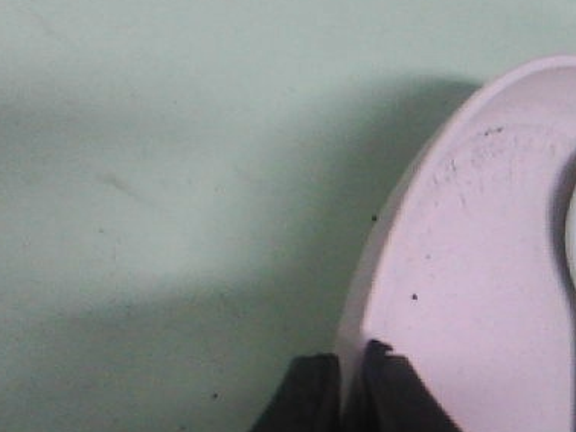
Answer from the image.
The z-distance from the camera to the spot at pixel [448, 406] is 7.3 in.
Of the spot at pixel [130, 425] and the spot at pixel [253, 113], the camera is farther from the spot at pixel [253, 113].
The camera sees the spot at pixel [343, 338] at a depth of 5.5 in.
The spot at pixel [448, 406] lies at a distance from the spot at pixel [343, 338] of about 2.4 in.
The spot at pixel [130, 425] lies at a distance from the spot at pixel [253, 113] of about 3.3 in.
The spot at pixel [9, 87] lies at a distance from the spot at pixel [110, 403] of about 2.9 in.
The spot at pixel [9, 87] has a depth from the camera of 6.8 in.
